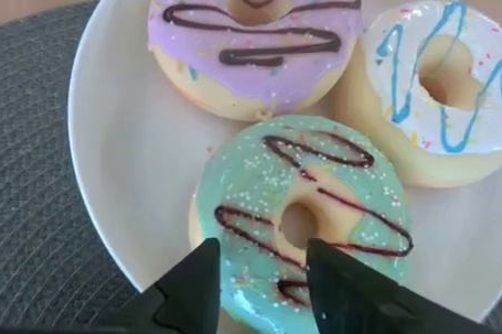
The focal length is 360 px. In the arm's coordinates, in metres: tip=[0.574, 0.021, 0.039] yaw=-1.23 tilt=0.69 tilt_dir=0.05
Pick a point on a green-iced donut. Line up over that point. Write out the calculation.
Green-iced donut: at (305, 221)
Spot straight below the gripper: (256, 259)
Error right in the picture ≈ 0.021 m
Error up in the picture ≈ 0.015 m
Picture right, in the arm's axes = (cos(yaw), sin(yaw)) = (cos(-1.23), sin(-1.23)) = (0.334, -0.942)
Picture up, in the arm's axes = (-sin(yaw), cos(yaw)) = (0.942, 0.334)
Move = error right × picture right + error up × picture up = 0.021 × (0.334, -0.942) + 0.015 × (0.942, 0.334) = (0.021, -0.015) m
Target = tip + move = (0.574, 0.021) + (0.021, -0.015) = (0.595, 0.006) m
Distance to move = √(0.021² + (-0.015)²) = 0.026 m
Lined up before moving (within 0.02 m)? 0.026 ≥ 0.02, so no
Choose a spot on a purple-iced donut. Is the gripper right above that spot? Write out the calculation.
Purple-iced donut: at (249, 50)
Spot straight below the gripper: (256, 259)
Error right in the picture ≈ -0.002 m
Error up in the picture ≈ 0.072 m
Picture right, in the arm's axes = (cos(yaw), sin(yaw)) = (cos(-1.23), sin(-1.23)) = (0.334, -0.942)
Picture up, in the arm's axes = (-sin(yaw), cos(yaw)) = (0.942, 0.334)
Move = error right × picture right + error up × picture up = -0.002 × (0.334, -0.942) + 0.072 × (0.942, 0.334) = (0.067, 0.026) m
Target = tip + move = (0.574, 0.021) + (0.067, 0.026) = (0.641, 0.047) m
Distance to move = √(0.067² + 0.026²) = 0.072 m
Lined up (within 0.02 m)? 0.072 ≥ 0.02, so no
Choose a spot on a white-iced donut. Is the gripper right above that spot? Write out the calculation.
White-iced donut: at (444, 82)
Spot straight below the gripper: (256, 259)
Error right in the picture ≈ 0.088 m
Error up in the picture ≈ 0.079 m
Picture right, in the arm's axes = (cos(yaw), sin(yaw)) = (cos(-1.23), sin(-1.23)) = (0.334, -0.942)
Picture up, in the arm's axes = (-sin(yaw), cos(yaw)) = (0.942, 0.334)
Move = error right × picture right + error up × picture up = 0.088 × (0.334, -0.942) + 0.079 × (0.942, 0.334) = (0.104, -0.057) m
Target = tip + move = (0.574, 0.021) + (0.104, -0.057) = (0.678, -0.036) m
Distance to move = √(0.104² + (-0.057)²) = 0.119 m
Lined up (within 0.02 m)? 0.119 ≥ 0.02, so no
